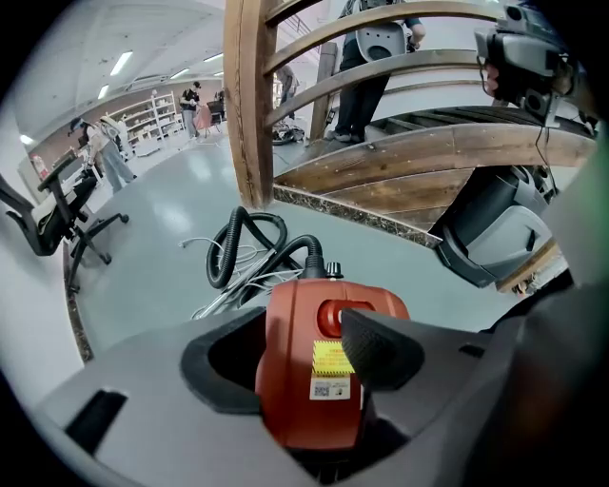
Point to a black ribbed hose.
(310, 249)
